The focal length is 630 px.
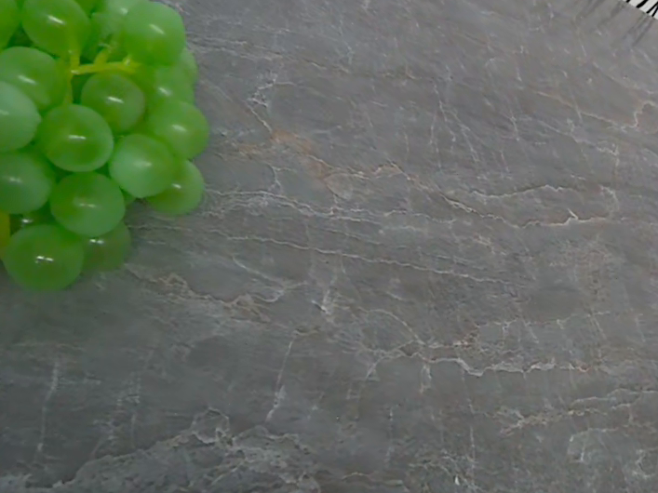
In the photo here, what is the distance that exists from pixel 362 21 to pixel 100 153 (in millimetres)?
193

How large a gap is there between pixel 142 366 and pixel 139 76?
3.58 inches

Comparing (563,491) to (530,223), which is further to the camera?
(530,223)

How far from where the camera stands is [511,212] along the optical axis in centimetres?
30.8

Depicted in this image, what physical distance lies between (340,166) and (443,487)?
141 millimetres

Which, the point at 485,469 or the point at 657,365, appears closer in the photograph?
the point at 485,469

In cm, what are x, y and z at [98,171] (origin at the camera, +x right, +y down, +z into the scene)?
(-6.5, -2.1, 22.4)

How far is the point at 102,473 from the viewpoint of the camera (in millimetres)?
208

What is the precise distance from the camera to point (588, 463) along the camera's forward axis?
0.237 meters

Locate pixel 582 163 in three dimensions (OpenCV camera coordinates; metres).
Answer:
(0.148, -0.047, 0.347)

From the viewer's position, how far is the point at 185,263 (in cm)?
25.3

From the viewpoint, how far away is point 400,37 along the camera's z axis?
1.198 ft

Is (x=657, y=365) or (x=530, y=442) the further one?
(x=657, y=365)

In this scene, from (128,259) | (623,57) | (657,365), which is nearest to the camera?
(128,259)

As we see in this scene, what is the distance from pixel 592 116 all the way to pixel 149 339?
0.285 meters

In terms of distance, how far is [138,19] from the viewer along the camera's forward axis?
246mm

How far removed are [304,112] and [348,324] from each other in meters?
0.107

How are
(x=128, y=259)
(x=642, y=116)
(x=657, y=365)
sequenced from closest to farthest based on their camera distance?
1. (x=128, y=259)
2. (x=657, y=365)
3. (x=642, y=116)

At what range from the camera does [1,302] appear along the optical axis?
0.232 metres

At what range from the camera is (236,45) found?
12.83 inches

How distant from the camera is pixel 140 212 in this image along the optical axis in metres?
0.260

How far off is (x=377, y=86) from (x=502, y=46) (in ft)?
0.357

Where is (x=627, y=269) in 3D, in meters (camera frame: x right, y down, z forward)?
(0.157, 0.012, 0.306)
